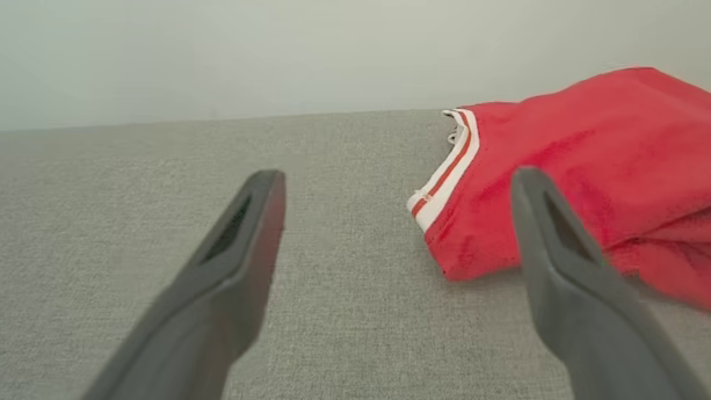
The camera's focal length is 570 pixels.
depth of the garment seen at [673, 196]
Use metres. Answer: Approximately 0.244 metres.
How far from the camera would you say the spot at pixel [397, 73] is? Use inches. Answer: Approximately 23.6 inches.
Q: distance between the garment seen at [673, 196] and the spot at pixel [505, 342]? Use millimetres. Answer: Approximately 99 millimetres.
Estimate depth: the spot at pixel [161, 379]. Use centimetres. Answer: Approximately 7.3 centimetres.
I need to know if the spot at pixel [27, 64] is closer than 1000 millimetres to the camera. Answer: Yes.
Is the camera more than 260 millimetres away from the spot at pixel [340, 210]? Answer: Yes.
